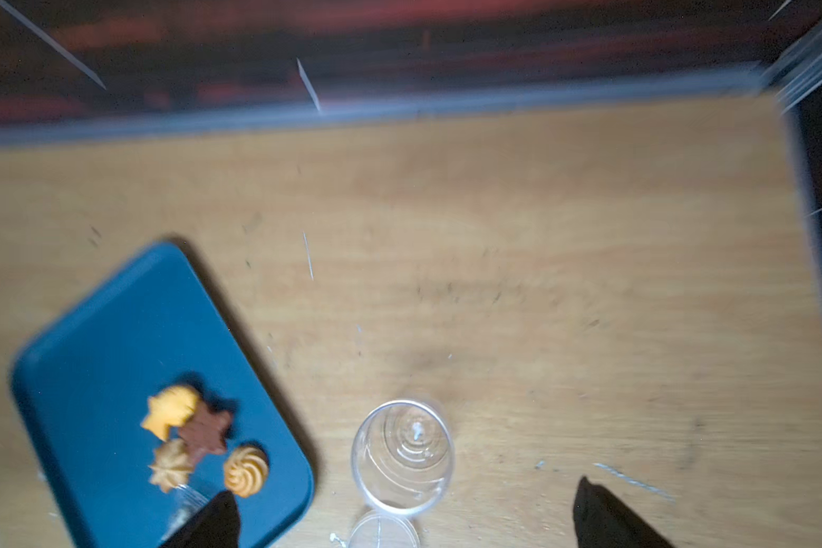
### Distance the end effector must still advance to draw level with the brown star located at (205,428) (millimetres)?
That'd be 187 millimetres.

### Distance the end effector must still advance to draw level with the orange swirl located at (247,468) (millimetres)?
That'd be 167 millimetres.

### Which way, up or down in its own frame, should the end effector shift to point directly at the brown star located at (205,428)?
Move down.

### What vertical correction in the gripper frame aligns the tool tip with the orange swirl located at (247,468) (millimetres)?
Move 184 millimetres down.

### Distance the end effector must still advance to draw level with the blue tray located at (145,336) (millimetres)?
That'd be 261 millimetres.

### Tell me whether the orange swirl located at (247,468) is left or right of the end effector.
From what I can see, left.

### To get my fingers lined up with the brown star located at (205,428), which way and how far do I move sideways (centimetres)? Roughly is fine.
That's 19 centimetres to the left.

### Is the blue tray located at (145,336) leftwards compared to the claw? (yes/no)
Yes

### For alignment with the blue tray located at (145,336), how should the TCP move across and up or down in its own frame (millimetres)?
Move the gripper 279 millimetres to the left and 108 millimetres down.

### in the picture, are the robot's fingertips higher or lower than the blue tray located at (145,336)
The robot's fingertips are lower in the picture.

